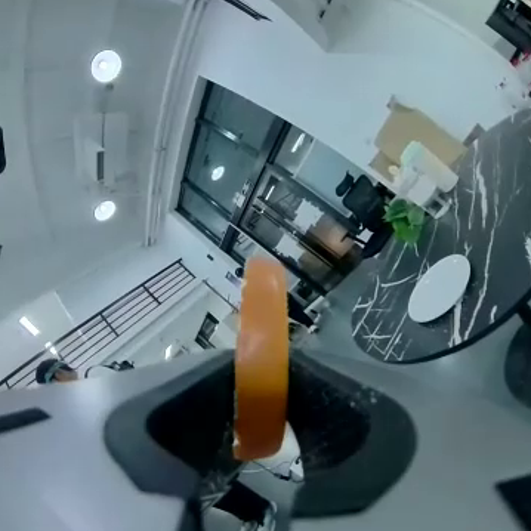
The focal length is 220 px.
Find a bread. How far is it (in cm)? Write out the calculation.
Position in the image: (262, 343)
Opposite edges: (235, 358), (289, 359)
Apparent size = √((289 − 235)² + (359 − 358)²) = 54 px
Actual size ≈ 2.2 cm
Distance from the camera = focal length × actual size ÷ apparent size = 220 × 2.2 ÷ 54 = 9.0 cm
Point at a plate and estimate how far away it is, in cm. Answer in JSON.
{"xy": [440, 289], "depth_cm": 35.5}
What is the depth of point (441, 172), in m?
0.57
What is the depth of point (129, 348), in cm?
426.7
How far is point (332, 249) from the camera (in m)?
4.09
